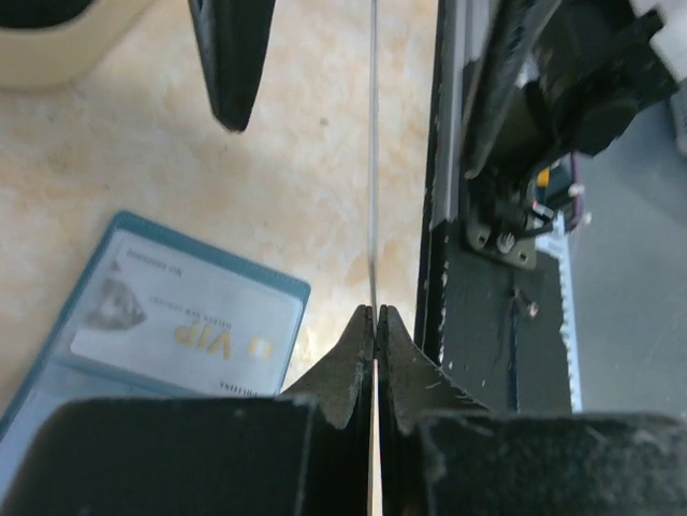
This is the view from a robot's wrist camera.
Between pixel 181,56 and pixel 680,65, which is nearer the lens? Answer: Pixel 680,65.
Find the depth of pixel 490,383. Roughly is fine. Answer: 30 centimeters.
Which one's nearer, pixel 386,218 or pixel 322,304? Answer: Pixel 322,304.
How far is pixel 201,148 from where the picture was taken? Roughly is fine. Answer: 27 centimeters.
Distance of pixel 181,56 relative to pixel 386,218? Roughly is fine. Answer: 16 centimeters.
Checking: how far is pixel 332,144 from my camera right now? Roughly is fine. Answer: 31 centimeters.
